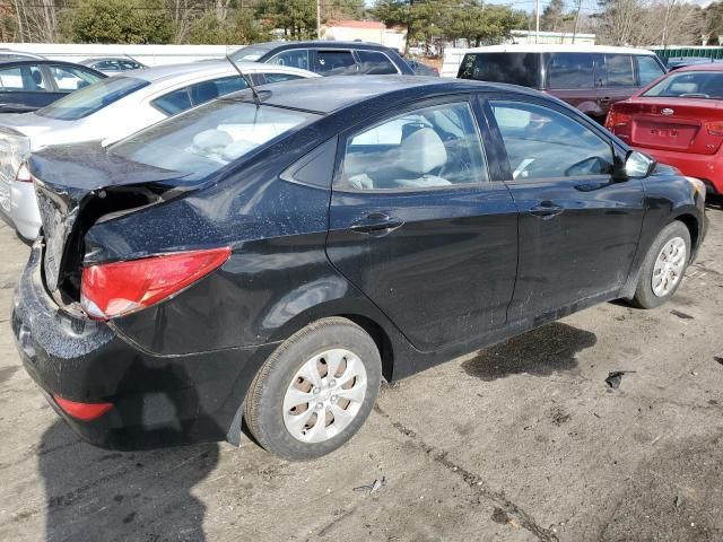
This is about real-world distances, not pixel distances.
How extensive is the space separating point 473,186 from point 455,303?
22.9 inches

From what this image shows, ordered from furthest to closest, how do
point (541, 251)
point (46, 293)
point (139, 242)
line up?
point (541, 251) > point (46, 293) > point (139, 242)

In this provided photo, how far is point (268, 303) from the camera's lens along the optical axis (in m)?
2.46

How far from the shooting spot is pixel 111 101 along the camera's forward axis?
5457mm

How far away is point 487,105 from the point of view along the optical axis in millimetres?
3258

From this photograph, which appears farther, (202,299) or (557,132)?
(557,132)

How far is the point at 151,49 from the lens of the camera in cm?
2619

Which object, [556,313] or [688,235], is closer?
[556,313]

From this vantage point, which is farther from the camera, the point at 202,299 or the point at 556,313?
the point at 556,313

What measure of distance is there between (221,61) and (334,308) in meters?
4.58

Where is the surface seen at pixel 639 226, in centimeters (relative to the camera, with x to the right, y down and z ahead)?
(175, -28, 399)

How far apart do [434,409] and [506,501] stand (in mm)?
761

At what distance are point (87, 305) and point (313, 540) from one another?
48.5 inches

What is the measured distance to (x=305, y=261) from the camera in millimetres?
2543

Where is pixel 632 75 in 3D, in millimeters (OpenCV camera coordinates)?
(4504, -3263, 10555)

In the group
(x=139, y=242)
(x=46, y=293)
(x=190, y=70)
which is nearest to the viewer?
(x=139, y=242)

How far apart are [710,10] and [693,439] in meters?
73.2

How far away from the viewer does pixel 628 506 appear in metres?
2.62

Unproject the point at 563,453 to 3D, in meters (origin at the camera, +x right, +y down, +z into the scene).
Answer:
(0.94, 0.85, 2.97)

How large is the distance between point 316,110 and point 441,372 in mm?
1690

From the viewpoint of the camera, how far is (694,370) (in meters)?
3.75

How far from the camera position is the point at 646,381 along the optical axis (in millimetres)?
3637

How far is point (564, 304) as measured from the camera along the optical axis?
12.2 ft
